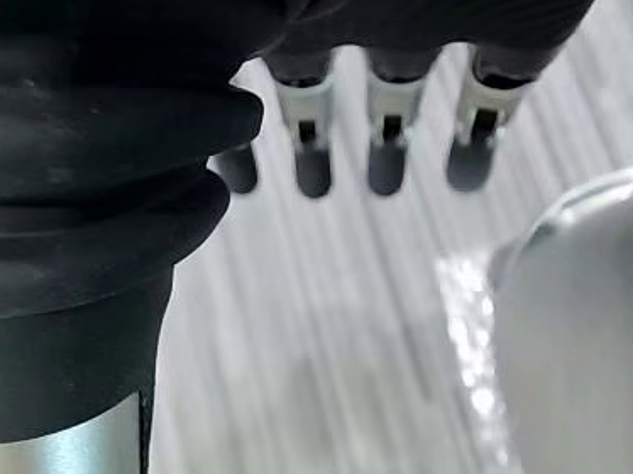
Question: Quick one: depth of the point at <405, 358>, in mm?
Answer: About 596 mm

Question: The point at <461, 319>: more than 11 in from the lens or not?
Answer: Yes

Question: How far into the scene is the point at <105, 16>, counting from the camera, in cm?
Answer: About 5.1 cm

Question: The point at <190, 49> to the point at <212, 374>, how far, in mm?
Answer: About 656 mm

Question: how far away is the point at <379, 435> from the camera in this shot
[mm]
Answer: About 598 mm

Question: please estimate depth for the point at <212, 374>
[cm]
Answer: About 67.2 cm

